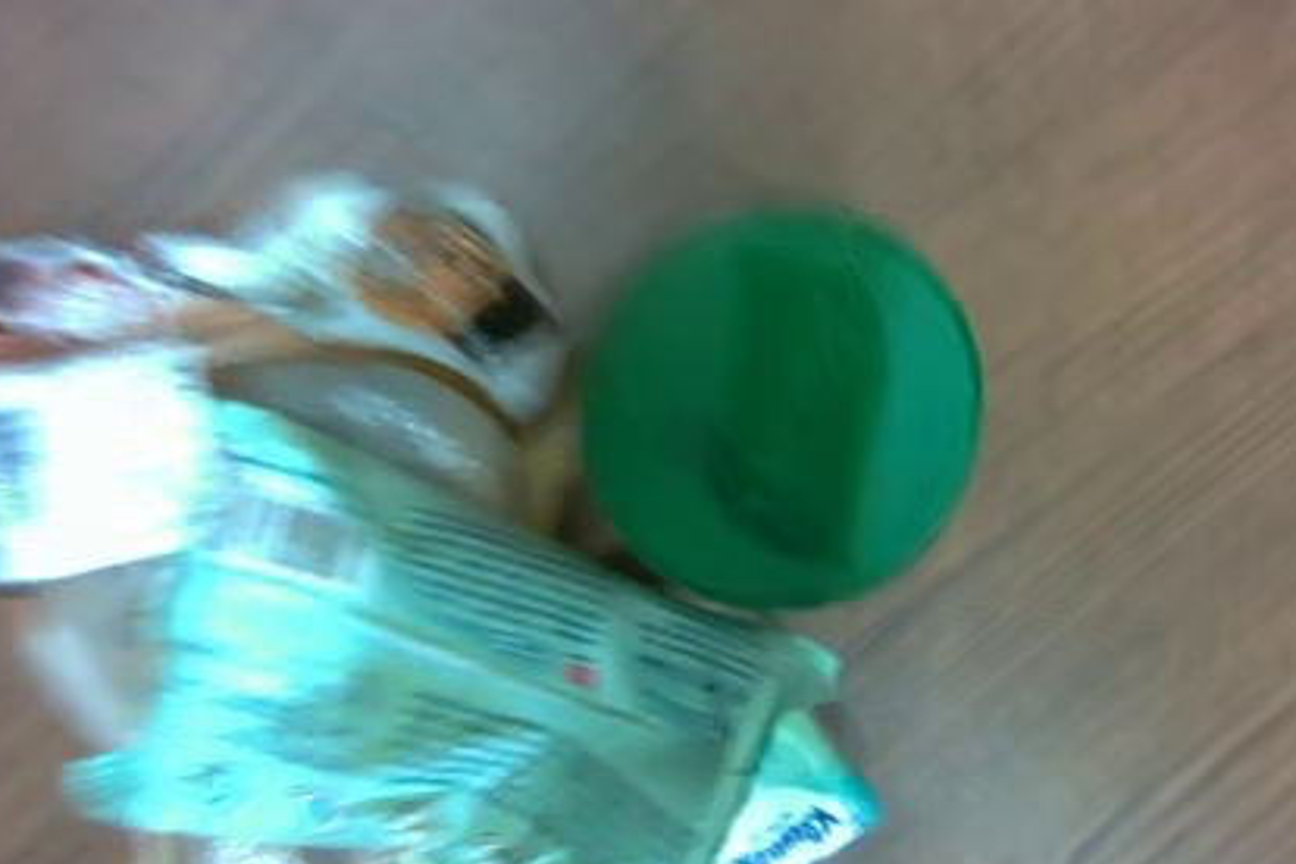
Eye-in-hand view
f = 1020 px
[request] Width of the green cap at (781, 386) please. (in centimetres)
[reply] Around 6.6 centimetres.
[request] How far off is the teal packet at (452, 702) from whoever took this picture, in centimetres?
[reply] Around 18.8 centimetres.
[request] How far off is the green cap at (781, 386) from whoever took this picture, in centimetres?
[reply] Around 16.4 centimetres.
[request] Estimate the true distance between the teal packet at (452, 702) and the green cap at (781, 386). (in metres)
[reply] Around 0.084 metres.
